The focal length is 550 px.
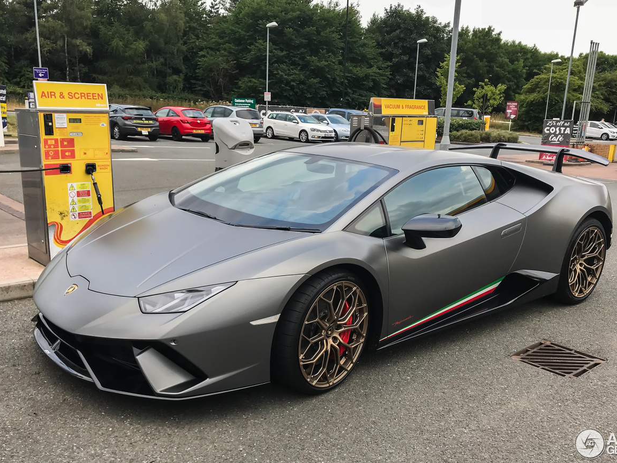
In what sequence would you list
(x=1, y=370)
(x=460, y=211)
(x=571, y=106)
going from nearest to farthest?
1. (x=1, y=370)
2. (x=460, y=211)
3. (x=571, y=106)

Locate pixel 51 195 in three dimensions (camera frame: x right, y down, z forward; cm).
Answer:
(-225, -32, 486)

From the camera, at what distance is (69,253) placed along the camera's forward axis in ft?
10.9

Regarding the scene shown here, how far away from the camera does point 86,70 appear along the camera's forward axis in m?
56.9

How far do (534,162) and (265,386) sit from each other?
63.1ft

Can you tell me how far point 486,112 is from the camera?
5671cm

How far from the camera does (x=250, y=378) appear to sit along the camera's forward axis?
2.74 m

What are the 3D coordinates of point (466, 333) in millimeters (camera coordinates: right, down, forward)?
(1151, 743, 4027)

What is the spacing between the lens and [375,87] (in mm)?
58886

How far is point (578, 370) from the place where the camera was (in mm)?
3505

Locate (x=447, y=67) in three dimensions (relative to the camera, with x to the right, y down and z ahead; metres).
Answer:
(13.31, -15.59, 52.59)

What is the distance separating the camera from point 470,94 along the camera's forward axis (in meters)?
74.1

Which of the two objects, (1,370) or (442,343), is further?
(442,343)

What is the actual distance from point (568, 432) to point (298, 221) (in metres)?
1.80

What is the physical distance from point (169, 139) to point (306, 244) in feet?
74.3

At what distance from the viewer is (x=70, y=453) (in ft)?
7.96

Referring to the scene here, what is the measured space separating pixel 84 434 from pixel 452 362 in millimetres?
2180

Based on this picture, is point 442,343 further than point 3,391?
Yes

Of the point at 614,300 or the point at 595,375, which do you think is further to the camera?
the point at 614,300

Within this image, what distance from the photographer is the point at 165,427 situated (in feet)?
8.74

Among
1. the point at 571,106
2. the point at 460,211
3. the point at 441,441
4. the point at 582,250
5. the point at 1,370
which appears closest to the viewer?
the point at 441,441

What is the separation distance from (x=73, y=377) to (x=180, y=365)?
0.87 m

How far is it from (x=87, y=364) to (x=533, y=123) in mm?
55913
